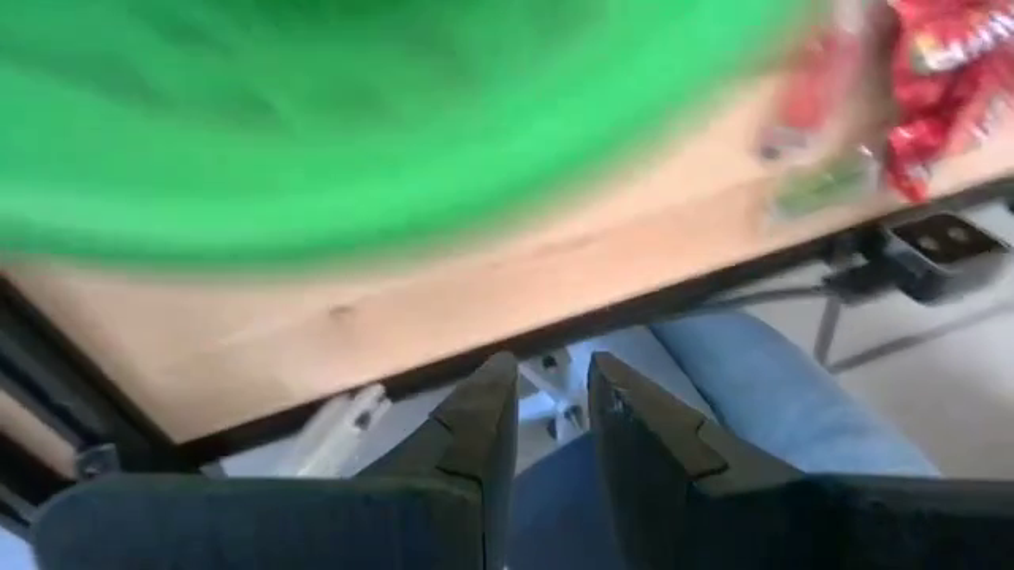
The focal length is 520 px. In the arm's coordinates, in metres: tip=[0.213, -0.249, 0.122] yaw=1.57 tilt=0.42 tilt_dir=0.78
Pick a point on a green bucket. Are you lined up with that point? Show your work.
Green bucket: pixel (238, 132)
Going straight down, the gripper lands at: (438, 149)
Offset right in the picture ≈ -0.073 m
Offset up in the picture ≈ 0.016 m
Picture right, in the arm's axes = (cos(yaw), sin(yaw)) = (cos(1.57), sin(1.57)) = (0.001, 1.000)
Picture up, in the arm's axes = (-sin(yaw), cos(yaw)) = (-1.000, 0.001)
Move = offset right * picture right + offset up * picture up = -0.073 * (0.001, 1.000) + 0.016 * (-1.000, 0.001) = (-0.016, -0.073) m
Target = tip + move = (0.213, -0.249) + (-0.016, -0.073) = (0.197, -0.322) m
Length of the move = sqrt((-0.016)^2 + (-0.073)^2) = 0.075 m
Lined up (within 0.02 m)? 0.075 >= 0.02, so no
